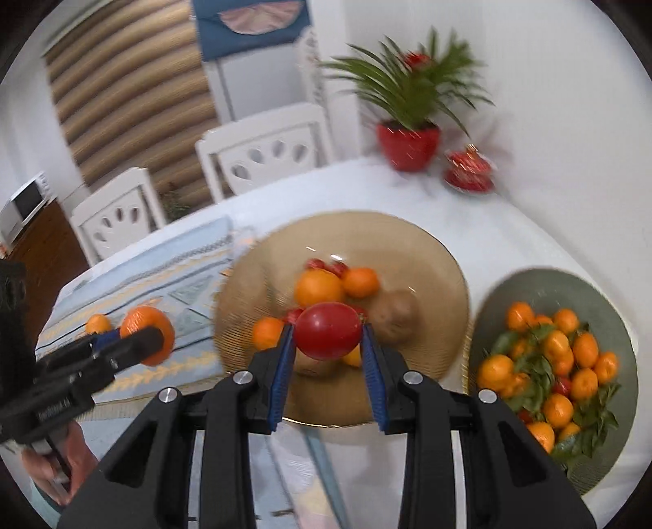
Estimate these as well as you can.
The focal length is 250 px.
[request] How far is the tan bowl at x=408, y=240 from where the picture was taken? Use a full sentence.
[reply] In this image, the depth of the tan bowl at x=408, y=240 is roughly 30.7 cm.
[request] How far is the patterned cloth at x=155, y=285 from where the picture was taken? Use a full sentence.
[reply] In this image, the depth of the patterned cloth at x=155, y=285 is roughly 37.4 cm.
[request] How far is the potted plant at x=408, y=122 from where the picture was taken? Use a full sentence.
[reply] In this image, the depth of the potted plant at x=408, y=122 is roughly 46.5 cm.
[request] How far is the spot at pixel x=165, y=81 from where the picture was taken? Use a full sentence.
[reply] In this image, the depth of the spot at pixel x=165, y=81 is roughly 103.1 cm.
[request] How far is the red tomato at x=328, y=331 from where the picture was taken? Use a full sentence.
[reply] In this image, the depth of the red tomato at x=328, y=331 is roughly 10.9 cm.
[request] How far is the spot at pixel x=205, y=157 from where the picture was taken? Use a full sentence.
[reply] In this image, the depth of the spot at pixel x=205, y=157 is roughly 58.1 cm.
